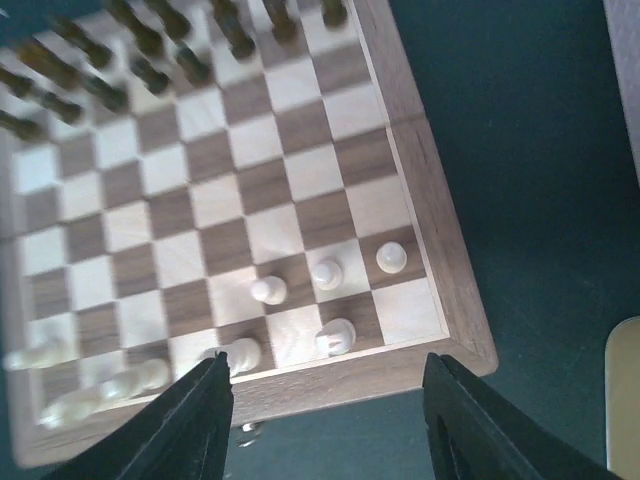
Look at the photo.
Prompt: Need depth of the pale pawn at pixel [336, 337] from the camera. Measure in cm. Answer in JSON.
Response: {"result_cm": 19.7}

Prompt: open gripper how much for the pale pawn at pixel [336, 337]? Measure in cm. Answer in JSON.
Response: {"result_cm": 2.1}

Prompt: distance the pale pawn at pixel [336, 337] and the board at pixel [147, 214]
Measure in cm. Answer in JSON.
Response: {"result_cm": 14.0}

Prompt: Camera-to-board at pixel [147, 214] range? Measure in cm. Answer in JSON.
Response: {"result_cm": 24.3}

